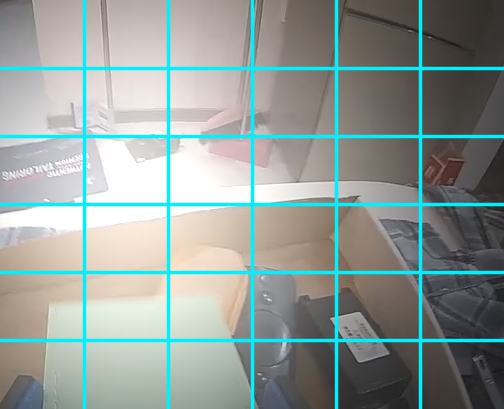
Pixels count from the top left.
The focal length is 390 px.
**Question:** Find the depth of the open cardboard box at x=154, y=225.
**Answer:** ~19.1cm

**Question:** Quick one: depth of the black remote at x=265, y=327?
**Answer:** ~19.2cm

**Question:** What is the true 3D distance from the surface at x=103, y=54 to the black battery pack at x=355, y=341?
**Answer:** ~145.4cm

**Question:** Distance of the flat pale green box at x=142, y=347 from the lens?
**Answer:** ~13.2cm

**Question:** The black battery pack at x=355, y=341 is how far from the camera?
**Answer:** ~18.1cm

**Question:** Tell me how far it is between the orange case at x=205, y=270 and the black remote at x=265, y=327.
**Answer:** ~4.2cm

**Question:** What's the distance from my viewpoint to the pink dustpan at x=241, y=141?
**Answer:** ~151.8cm

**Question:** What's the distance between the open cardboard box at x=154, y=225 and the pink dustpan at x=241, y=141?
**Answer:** ~135.1cm

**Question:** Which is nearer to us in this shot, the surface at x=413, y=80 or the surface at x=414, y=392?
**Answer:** The surface at x=414, y=392

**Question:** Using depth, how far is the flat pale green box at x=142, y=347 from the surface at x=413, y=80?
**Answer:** ~130.3cm

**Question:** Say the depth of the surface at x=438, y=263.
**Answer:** ~25.8cm

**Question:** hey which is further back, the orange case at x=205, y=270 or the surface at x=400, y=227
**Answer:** The surface at x=400, y=227

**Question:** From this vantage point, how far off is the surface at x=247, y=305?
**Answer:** ~19.9cm

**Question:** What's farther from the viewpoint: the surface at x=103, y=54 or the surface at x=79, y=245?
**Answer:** The surface at x=103, y=54

